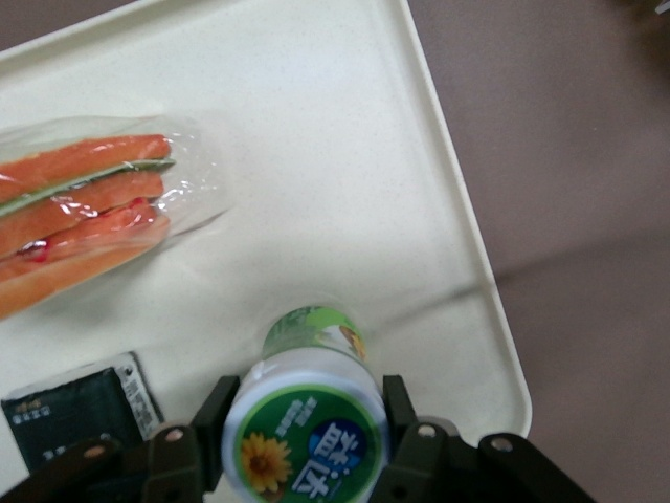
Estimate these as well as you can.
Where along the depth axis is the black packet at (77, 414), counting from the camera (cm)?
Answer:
18.6cm.
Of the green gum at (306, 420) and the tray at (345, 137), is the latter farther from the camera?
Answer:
yes
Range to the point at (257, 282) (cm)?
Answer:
20.2cm or so.
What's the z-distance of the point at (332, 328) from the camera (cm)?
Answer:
I'd say 17.7cm.
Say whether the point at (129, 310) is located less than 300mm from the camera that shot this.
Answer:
yes
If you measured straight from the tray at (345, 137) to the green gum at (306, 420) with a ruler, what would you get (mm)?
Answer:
Straight line: 129mm.
